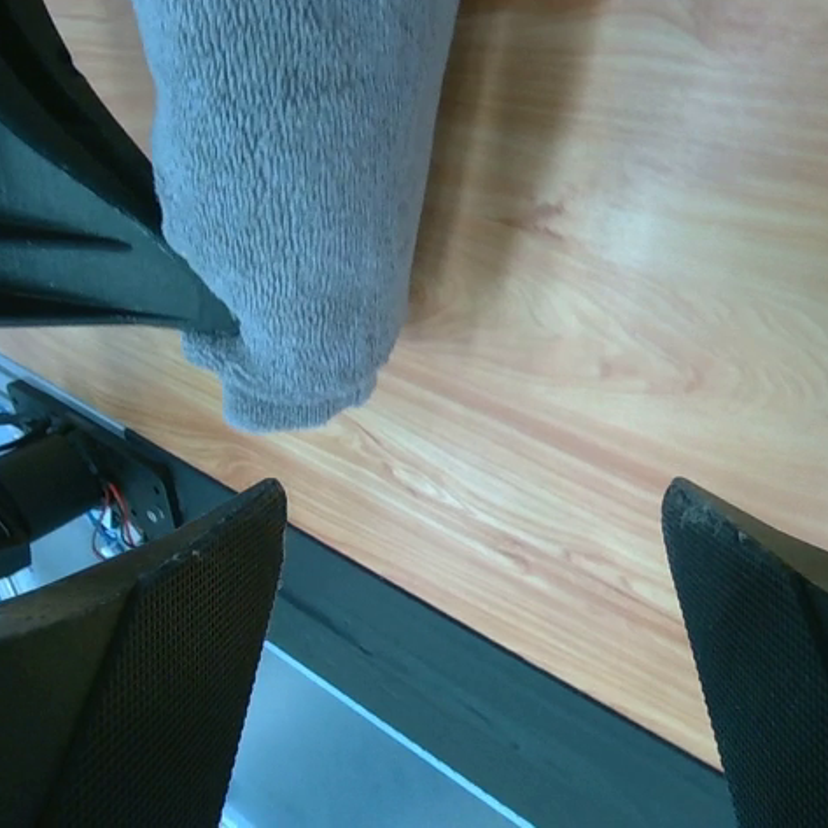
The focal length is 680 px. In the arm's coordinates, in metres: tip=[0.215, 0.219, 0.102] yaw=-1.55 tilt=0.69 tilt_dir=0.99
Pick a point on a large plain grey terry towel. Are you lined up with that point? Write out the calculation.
Large plain grey terry towel: at (296, 114)
Spot straight below the gripper: (635, 358)
Gap right in the picture ≈ -0.053 m
Gap up in the picture ≈ 0.074 m
Picture right, in the arm's axes = (cos(yaw), sin(yaw)) = (cos(-1.55), sin(-1.55)) = (0.021, -1.000)
Picture up, in the arm's axes = (-sin(yaw), cos(yaw)) = (1.000, 0.021)
Move = gap right · picture right + gap up · picture up = -0.053 · (0.021, -1.000) + 0.074 · (1.000, 0.021) = (0.073, 0.055) m
Goal = tip + move = (0.215, 0.219) + (0.073, 0.055) = (0.288, 0.274) m
Distance to move = √(0.073² + 0.055²) = 0.091 m
Lined up (within 0.02 m)? 0.091 ≥ 0.02, so no
